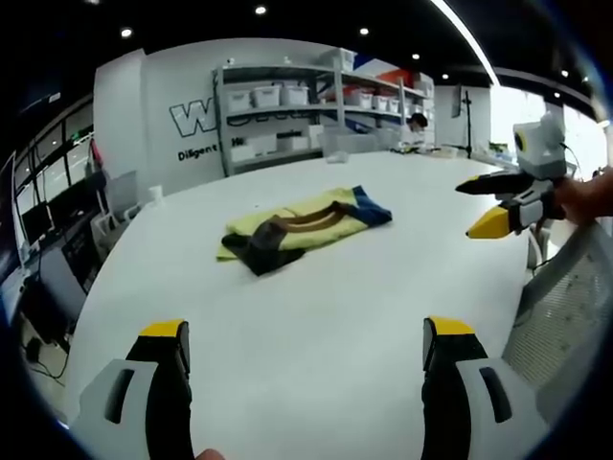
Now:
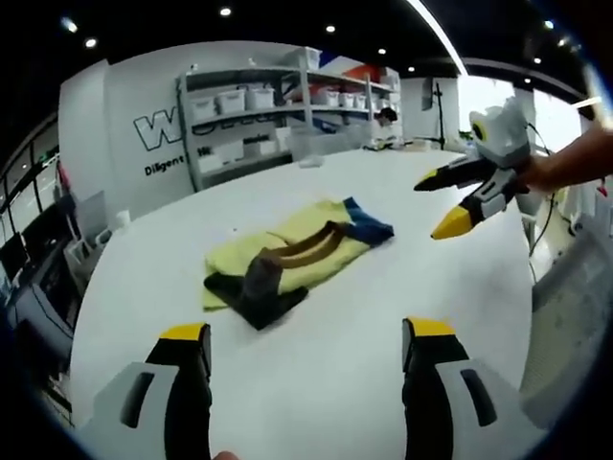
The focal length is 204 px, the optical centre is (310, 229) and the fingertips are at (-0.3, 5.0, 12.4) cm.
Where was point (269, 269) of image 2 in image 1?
[275, 230]
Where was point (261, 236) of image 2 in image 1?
[277, 210]
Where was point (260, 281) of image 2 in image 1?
[265, 236]
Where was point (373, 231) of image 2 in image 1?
[374, 214]
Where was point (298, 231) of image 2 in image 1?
[308, 208]
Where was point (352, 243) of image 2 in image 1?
[353, 222]
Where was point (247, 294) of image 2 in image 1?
[253, 243]
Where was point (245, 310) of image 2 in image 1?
[250, 261]
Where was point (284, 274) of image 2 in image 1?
[288, 236]
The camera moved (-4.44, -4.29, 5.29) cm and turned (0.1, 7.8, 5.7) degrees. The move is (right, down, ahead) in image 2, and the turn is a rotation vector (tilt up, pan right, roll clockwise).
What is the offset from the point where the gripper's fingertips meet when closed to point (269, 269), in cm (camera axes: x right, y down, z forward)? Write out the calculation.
Match in image 1: (275, 230)
Lens distortion: small
Without the rotation = (275, 230) rotated by (-0.1, -7.8, -5.7) degrees = (246, 235)
Shift in y = 235 - 269 = -34 px
Pixels from centre = 235 - 229 = 6 px
Depth = (focal length × move down - pixels from centre × move ahead) / shift = (204 × (-4.29) - 6 × 5.29) / (-34) = (-875.16 - 31.74) / (-34) = -906.9 / (-34) = 26.7 cm
Right of the camera ≈ -5.6 cm
Down from the camera ≈ 5.3 cm
Offset = (right, down, depth) - fingertips = (-5.6, 5.3, 26.7) - (-0.3, 5.0, 12.4) = (-5.3, 0.3, 14.3) cm
If I closed now, would that point be between the fingertips? no
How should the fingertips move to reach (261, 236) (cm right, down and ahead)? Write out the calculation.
Match in image 1: (277, 210)
Lens distortion: small
Without the rotation = (277, 210) rotated by (-0.1, -7.8, -5.7) degrees = (246, 215)
Shift in y = 215 - 236 = -21 px
Pixels from centre = 215 - 229 = -14 px
Depth = (focal length × move down - pixels from centre × move ahead) / shift = (204 × (-4.29) - (-14) × 5.29) / (-21) = (-875.16 - (-74.06)) / (-21) = -801.1 / (-21) = 38.1 cm
Right of the camera = (x - centre x) × depth / focal length = (261 - 310) × 38.1 / 204 = -9.2 cm
Down from the camera = (y - centre y) × depth / focal length = (236 - 229) × 38.1 / 204 = 1.3 cm
Offset = (right, down, depth) - fingertips = (-9.2, 1.3, 38.1) - (-0.3, 5.0, 12.4) = (-8.9, -3.7, 25.7) cm
If I closed now, would that point be between the fingertips? no
